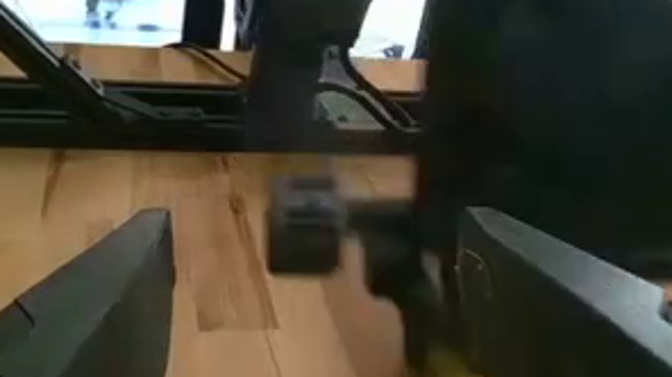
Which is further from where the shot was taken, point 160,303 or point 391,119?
point 391,119

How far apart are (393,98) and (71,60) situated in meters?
0.267

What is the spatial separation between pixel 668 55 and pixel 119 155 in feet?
1.302

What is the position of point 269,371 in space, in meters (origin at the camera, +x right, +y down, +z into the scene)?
(-0.035, 0.091, 0.379)

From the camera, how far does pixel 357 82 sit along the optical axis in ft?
2.004

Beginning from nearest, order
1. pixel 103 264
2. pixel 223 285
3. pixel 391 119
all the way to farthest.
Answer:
1. pixel 103 264
2. pixel 223 285
3. pixel 391 119

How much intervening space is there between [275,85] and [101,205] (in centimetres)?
15.5

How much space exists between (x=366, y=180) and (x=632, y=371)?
48.2cm

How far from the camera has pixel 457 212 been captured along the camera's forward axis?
286 millimetres

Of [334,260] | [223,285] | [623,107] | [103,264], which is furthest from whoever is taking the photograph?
[223,285]

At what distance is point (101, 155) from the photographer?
0.511 metres

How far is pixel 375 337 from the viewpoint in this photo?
41.5cm

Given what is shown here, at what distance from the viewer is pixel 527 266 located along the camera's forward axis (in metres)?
0.089

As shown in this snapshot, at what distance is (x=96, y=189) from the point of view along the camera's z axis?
0.477m

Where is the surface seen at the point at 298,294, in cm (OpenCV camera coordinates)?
(-2.3, 6.0, 43.3)

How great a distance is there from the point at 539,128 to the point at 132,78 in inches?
18.16

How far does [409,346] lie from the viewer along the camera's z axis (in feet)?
1.216

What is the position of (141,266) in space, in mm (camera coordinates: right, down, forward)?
(-22, 9, 82)

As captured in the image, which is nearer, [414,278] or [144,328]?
[144,328]

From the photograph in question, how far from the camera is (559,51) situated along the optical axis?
22.2 cm

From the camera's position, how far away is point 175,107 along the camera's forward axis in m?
0.544

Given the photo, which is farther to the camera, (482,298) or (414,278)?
(414,278)
